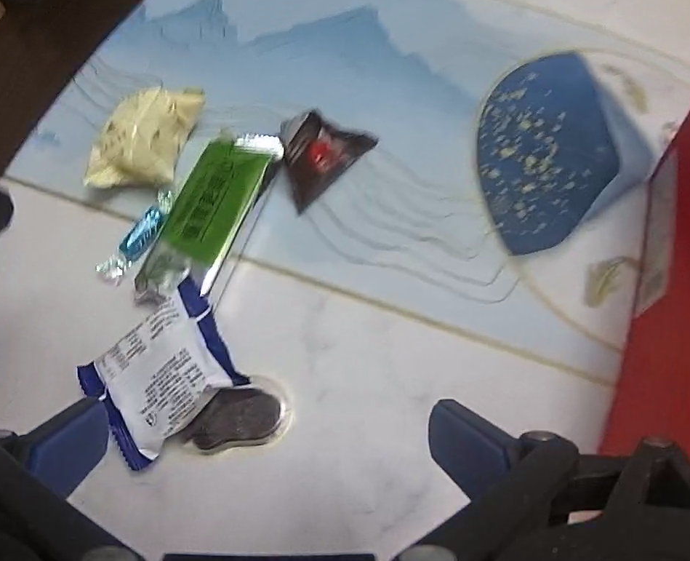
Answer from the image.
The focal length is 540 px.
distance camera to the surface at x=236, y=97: 36.2 cm.
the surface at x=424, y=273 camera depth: 30.1 cm.
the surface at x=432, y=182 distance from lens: 32.5 cm.
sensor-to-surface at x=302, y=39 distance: 38.4 cm.
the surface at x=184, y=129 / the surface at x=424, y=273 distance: 18.0 cm.
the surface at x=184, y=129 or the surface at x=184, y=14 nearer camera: The surface at x=184, y=129.
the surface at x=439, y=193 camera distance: 32.2 cm.
